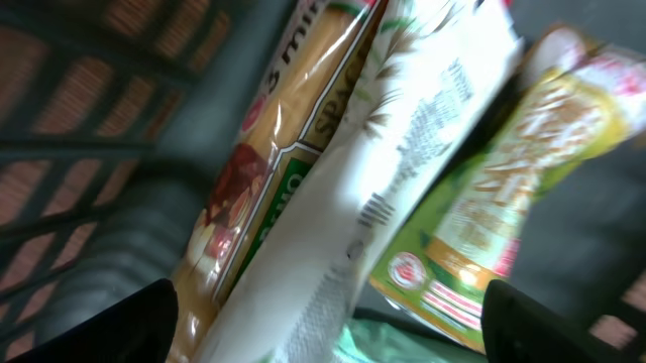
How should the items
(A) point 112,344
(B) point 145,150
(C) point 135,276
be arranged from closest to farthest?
(A) point 112,344, (B) point 145,150, (C) point 135,276

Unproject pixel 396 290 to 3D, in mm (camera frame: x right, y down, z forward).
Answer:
(30, 47, 140)

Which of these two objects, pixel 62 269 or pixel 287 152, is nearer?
pixel 287 152

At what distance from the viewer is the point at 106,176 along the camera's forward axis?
13.3 centimetres

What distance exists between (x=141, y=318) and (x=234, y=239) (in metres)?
0.052

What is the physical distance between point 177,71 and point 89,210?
71 millimetres

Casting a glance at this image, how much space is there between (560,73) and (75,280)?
9.22 inches

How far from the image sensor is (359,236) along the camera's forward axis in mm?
102

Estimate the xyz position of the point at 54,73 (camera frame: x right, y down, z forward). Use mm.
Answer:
(-70, -28, 84)

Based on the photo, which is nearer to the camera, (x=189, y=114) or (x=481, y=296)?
(x=481, y=296)

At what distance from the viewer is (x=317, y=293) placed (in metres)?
0.100

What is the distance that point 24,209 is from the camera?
0.346 ft

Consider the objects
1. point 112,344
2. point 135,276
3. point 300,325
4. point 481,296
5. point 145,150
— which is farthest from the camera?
point 135,276

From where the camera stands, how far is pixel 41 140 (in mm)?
94

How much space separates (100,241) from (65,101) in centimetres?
9.6

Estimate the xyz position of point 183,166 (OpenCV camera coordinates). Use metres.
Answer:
(-0.073, -0.008, 0.167)

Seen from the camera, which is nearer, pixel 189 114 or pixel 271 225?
pixel 271 225

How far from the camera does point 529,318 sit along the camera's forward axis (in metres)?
0.071

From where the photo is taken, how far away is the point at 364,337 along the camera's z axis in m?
0.167

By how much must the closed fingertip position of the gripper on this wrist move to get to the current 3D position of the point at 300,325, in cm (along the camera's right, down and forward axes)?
(-0.7, 1.0, 0.5)

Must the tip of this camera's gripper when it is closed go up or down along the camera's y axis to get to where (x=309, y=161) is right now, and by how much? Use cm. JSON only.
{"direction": "up", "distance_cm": 4.1}

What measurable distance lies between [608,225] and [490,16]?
0.143 metres

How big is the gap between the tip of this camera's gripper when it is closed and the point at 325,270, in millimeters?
8

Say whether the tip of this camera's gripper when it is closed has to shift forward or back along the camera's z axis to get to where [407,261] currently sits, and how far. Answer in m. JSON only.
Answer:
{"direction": "forward", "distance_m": 0.041}

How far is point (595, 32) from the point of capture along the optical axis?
16.3 cm

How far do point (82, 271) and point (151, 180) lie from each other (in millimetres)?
58

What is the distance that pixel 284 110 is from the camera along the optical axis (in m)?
0.122
